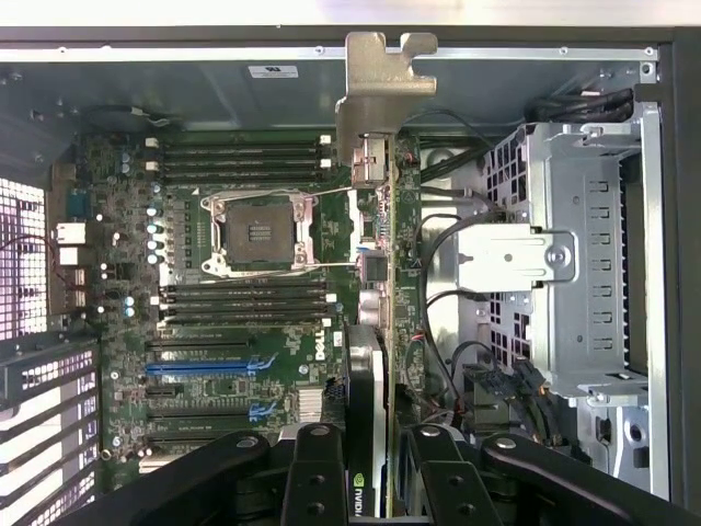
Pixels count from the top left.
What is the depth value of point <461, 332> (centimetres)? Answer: It's about 40.1 centimetres away.
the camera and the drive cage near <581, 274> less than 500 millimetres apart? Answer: yes
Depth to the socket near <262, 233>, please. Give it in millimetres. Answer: Its depth is about 379 millimetres.
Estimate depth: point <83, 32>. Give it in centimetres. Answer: Roughly 23.0 centimetres from the viewpoint.
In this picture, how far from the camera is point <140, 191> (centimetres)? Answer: I'd say 37.6 centimetres.
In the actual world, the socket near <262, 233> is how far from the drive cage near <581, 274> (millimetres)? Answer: I'd say 256 millimetres.
